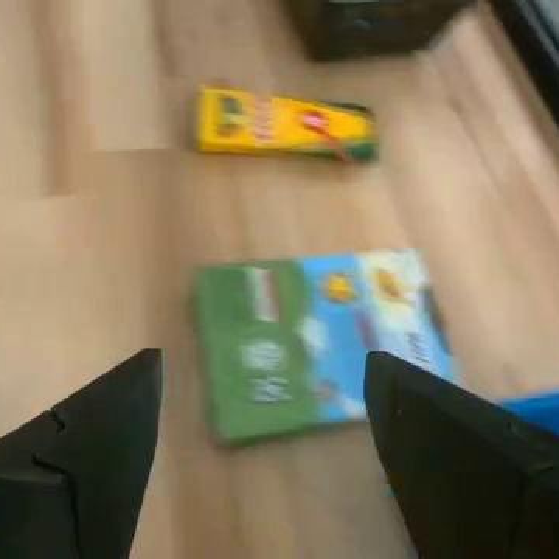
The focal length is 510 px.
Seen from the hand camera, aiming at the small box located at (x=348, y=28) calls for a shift up.
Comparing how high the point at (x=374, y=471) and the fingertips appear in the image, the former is lower.
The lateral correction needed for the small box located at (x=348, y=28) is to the right.
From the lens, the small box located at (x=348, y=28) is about 0.29m away.
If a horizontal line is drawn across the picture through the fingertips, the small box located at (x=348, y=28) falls above it.
